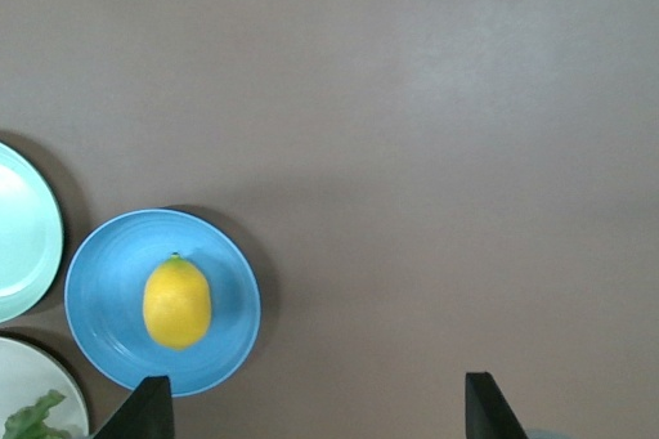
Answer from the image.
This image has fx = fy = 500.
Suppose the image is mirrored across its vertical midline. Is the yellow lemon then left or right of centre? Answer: right
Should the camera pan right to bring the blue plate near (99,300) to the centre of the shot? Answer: no
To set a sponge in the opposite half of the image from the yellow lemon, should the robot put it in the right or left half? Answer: right
